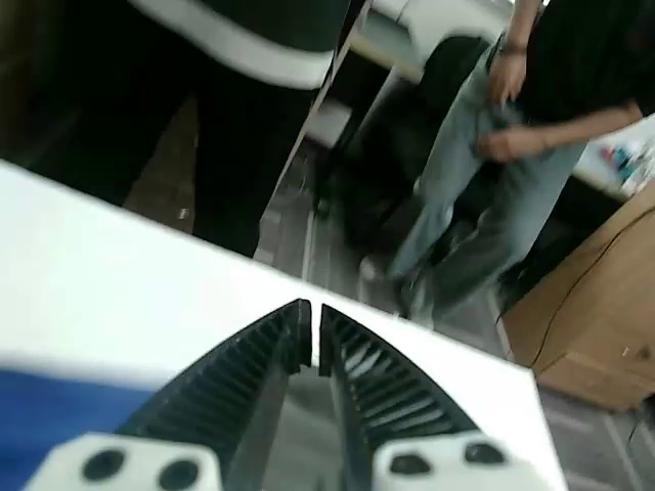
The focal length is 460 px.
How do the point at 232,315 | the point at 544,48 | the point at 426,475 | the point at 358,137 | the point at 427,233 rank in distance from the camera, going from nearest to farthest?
the point at 426,475 < the point at 232,315 < the point at 544,48 < the point at 427,233 < the point at 358,137

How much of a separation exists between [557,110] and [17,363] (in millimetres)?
1291

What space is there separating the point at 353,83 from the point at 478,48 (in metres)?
0.480

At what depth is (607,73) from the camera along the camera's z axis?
1.126 m

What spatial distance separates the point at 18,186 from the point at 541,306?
1851 millimetres

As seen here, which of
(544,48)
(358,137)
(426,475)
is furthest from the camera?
(358,137)

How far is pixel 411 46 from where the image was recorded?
5.714ft

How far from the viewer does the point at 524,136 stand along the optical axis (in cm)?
124.2

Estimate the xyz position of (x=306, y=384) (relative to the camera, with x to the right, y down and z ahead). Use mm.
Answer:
(-29, 131, 437)

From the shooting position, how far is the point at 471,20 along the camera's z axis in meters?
1.911

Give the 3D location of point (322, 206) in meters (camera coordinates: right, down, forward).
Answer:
(-0.064, -0.175, 2.028)

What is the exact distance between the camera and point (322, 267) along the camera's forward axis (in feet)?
5.820

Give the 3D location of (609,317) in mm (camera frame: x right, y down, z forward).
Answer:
(944, 249, 1609)

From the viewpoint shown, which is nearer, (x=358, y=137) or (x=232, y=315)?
(x=232, y=315)

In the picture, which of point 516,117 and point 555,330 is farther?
point 555,330

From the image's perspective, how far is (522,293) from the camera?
2.148 metres

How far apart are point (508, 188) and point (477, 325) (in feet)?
2.453

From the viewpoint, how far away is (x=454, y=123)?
4.695 ft

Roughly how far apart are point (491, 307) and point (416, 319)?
1.796 ft

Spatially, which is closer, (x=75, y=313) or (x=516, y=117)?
(x=75, y=313)

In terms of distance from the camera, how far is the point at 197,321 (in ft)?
1.518

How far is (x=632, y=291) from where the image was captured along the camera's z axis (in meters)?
1.539

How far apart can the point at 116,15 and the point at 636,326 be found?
1791 mm
